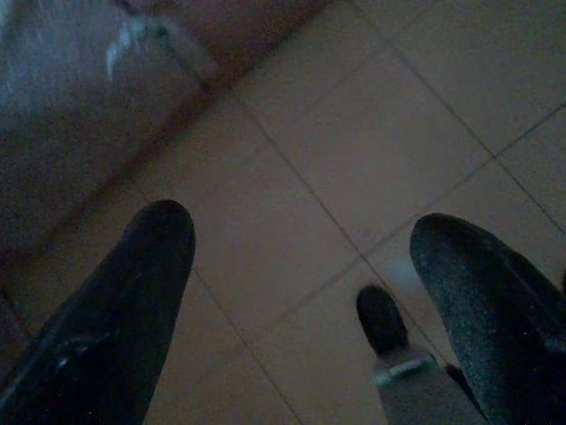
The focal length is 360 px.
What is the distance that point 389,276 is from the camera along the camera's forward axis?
2.166 ft

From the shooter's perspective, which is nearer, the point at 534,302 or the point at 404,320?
the point at 534,302

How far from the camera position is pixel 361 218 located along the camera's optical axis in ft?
2.333

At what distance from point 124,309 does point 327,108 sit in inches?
27.92

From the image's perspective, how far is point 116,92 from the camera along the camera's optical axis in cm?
54.2

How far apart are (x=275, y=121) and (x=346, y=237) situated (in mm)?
284

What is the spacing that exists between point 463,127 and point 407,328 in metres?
0.379

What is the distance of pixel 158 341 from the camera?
0.079 metres

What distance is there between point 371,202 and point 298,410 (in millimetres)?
434

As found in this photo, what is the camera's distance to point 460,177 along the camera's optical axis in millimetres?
656

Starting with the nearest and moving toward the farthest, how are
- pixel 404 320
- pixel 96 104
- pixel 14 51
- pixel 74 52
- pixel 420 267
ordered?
1. pixel 420 267
2. pixel 14 51
3. pixel 74 52
4. pixel 96 104
5. pixel 404 320

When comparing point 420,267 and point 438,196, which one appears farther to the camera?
point 438,196

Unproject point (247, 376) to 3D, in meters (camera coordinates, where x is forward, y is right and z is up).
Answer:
(0.725, -0.078, -0.336)

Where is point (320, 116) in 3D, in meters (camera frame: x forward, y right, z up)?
(0.729, 0.072, 0.194)

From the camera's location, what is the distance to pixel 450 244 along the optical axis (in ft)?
0.274

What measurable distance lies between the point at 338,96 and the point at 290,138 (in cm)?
12.7

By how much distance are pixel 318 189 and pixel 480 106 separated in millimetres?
336

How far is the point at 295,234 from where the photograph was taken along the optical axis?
710mm

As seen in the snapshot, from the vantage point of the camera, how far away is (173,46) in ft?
1.767

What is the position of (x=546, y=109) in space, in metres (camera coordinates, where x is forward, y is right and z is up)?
(0.620, 0.457, 0.179)

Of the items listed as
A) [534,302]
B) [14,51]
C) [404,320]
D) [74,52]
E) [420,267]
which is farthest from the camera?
[404,320]

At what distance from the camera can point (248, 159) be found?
2.450 feet

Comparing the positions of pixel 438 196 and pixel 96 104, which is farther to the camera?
pixel 438 196
